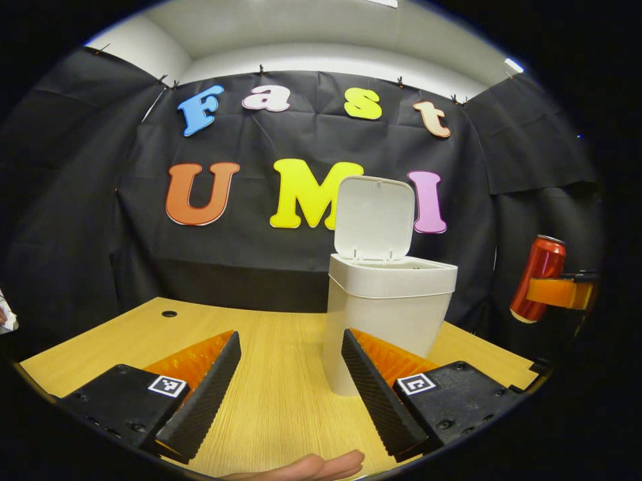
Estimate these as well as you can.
Input: Say the depth of the wooden table seen at column 276, row 400. Report lengths in cm.
Output: 25.7 cm
Input: what depth is the white desktop bin seen at column 386, row 313 at
Report lengths in cm.
Output: 25.6 cm
Input: Let me check the distance from the wooden table seen at column 276, row 400 to the white desktop bin seen at column 386, row 313. Report lengths in cm.
Output: 24.9 cm
Input: distance from camera to the spot at column 363, row 270? Report lengths in cm.
Output: 25.4 cm
Input: I'd like to know the distance between the spot at column 188, row 225 and the spot at column 363, row 270. Report lengths in cm.
Output: 68.2 cm
Input: Which one's further back, the spot at column 451, row 359 or the spot at column 188, row 225?
Output: the spot at column 188, row 225
Input: Along the viewing direction, how far away is the spot at column 278, row 264? Report lengths in cm.
Output: 70.0 cm
